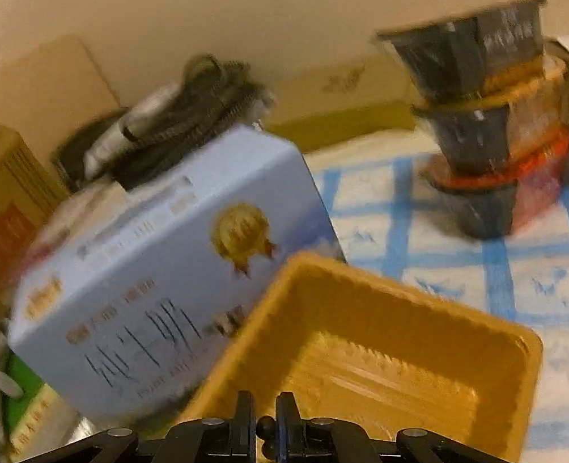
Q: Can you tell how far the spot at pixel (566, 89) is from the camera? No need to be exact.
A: 38 centimeters
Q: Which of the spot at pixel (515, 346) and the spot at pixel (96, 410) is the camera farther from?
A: The spot at pixel (96, 410)
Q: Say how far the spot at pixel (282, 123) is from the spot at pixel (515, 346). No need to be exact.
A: 64 centimeters
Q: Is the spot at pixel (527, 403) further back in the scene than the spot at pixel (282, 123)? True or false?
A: False
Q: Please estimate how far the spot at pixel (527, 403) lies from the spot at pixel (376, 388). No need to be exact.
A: 13 centimeters
